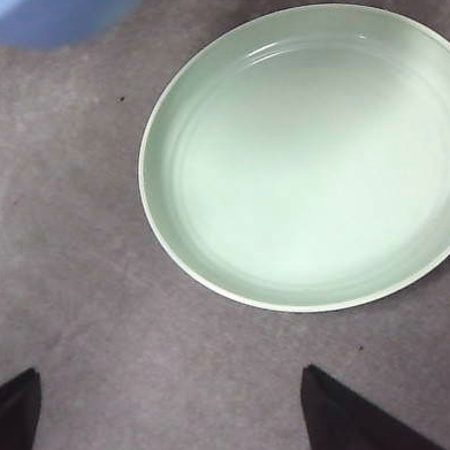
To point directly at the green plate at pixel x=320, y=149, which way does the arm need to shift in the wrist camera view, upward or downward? Shift up, then it points at the green plate at pixel x=320, y=149.
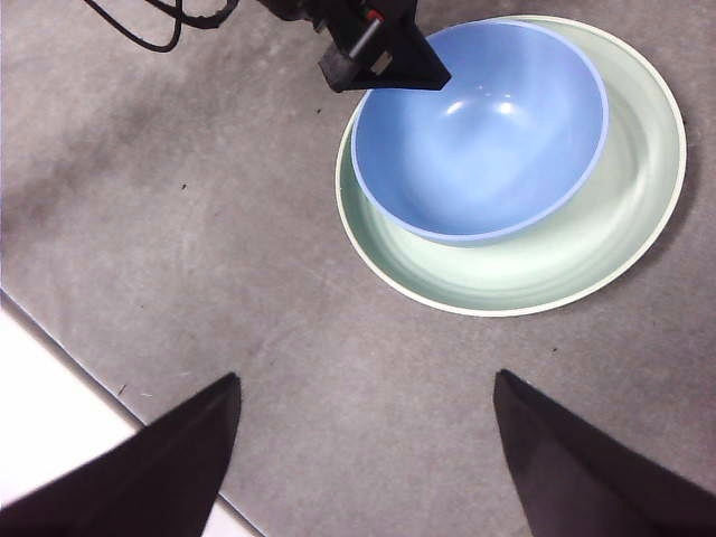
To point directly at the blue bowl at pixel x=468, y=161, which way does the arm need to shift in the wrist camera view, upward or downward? Shift up, then it points at the blue bowl at pixel x=468, y=161.
